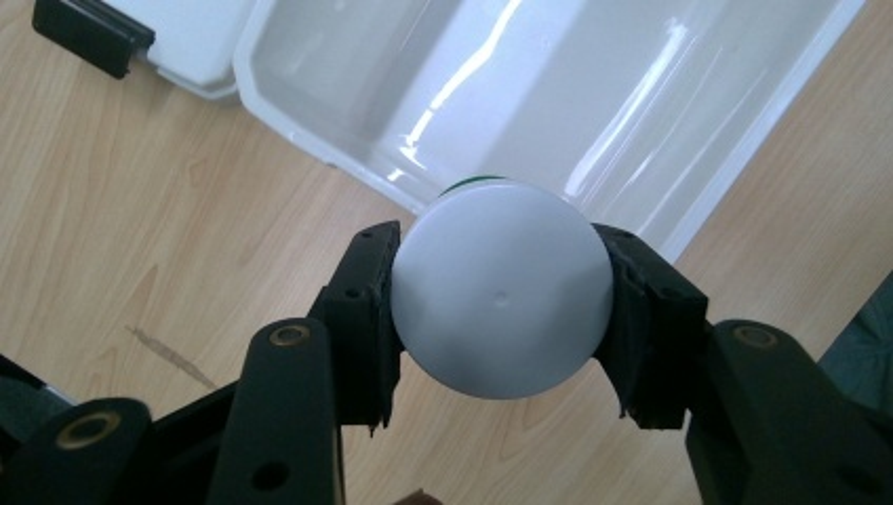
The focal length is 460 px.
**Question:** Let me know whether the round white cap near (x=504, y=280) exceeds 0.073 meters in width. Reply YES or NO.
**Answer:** NO.

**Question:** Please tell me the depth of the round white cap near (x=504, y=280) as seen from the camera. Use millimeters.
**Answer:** 87 millimeters.

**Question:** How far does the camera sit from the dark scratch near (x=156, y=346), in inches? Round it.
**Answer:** 13 inches.

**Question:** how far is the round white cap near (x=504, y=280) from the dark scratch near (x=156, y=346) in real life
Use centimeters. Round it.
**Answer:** 33 centimeters.

